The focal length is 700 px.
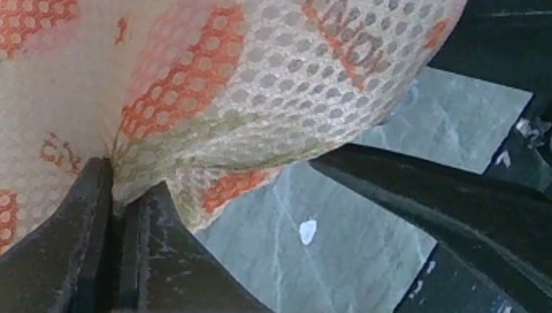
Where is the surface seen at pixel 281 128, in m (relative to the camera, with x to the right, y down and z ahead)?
(0.001, -0.005, 0.123)

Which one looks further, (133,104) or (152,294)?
(133,104)

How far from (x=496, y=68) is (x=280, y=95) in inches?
2.15

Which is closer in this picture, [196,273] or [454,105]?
[196,273]

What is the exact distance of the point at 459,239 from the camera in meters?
0.142

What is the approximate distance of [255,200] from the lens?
0.265 meters

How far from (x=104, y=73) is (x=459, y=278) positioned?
0.851 ft

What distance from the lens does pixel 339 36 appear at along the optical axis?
0.118m

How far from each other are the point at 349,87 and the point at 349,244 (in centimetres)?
18.7

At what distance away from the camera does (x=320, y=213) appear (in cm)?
28.7

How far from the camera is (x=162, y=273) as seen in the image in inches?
3.38

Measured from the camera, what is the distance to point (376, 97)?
12.8 centimetres

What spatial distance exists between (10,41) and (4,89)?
0.010 metres

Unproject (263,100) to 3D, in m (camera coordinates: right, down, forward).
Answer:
(-0.002, -0.009, 0.117)

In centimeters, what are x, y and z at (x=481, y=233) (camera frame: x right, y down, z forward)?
(3.3, 1.2, 12.2)

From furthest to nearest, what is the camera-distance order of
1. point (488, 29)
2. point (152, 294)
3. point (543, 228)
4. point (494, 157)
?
point (494, 157), point (488, 29), point (543, 228), point (152, 294)

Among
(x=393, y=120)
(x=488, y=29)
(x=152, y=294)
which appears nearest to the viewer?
(x=152, y=294)

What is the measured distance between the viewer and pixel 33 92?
0.138 m

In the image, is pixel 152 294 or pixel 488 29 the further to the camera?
pixel 488 29

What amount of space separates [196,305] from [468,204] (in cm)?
6.3

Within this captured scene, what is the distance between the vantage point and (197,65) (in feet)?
0.373

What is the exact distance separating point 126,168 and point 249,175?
2.8 centimetres

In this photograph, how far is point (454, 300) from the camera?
0.356 metres
